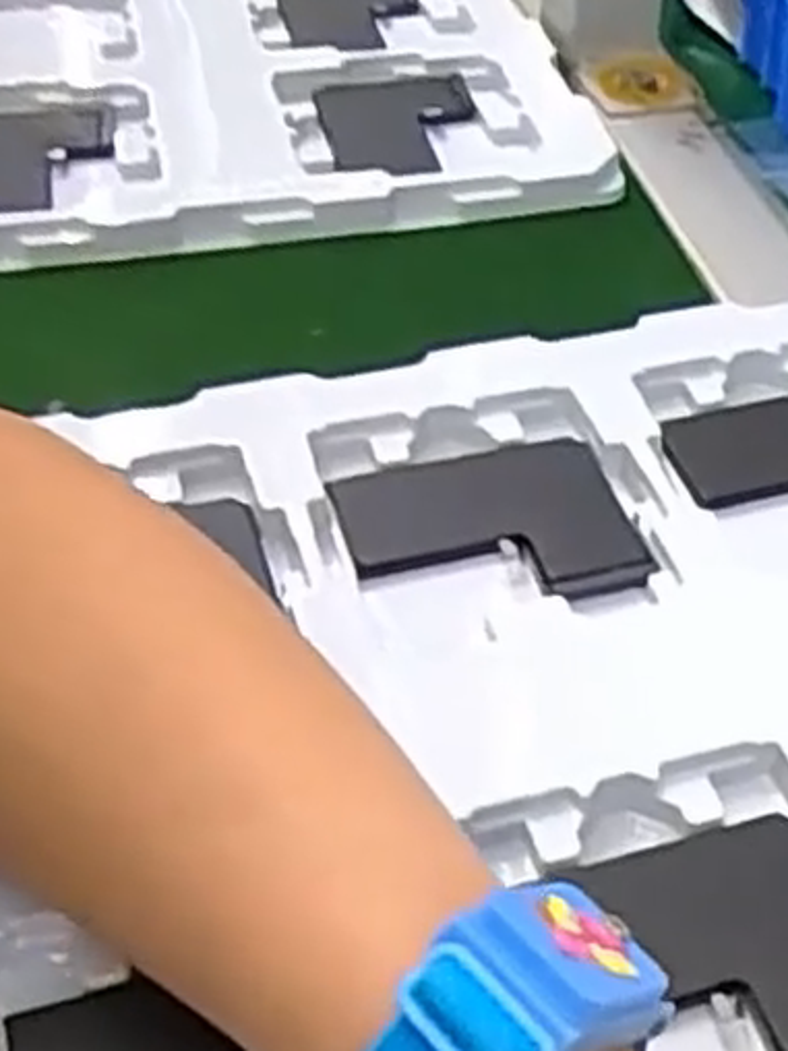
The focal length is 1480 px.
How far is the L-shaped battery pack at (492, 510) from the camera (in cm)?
41.4
